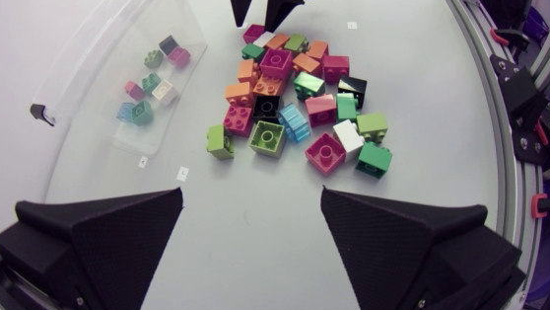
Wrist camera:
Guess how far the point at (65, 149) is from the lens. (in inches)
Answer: 15.3
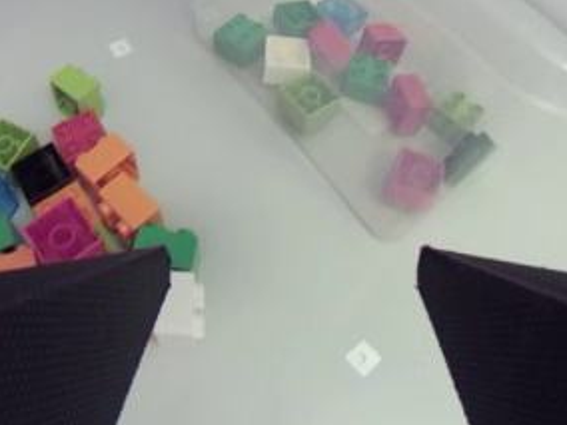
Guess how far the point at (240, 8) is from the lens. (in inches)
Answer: 10.2
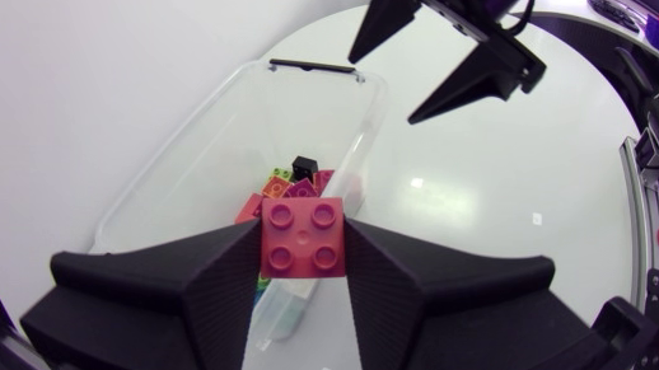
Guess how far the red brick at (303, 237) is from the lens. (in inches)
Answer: 3.8
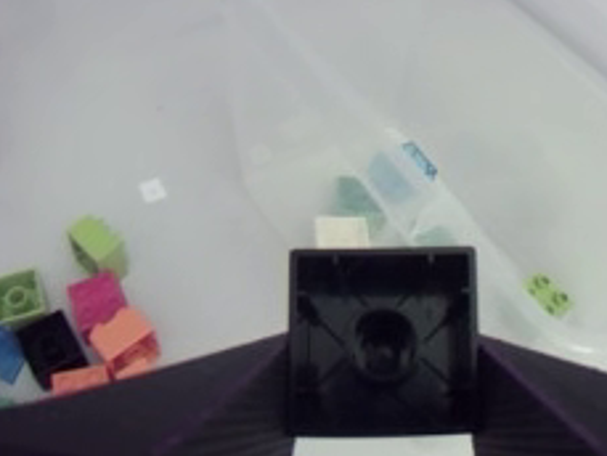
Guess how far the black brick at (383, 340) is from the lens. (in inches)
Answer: 3.8
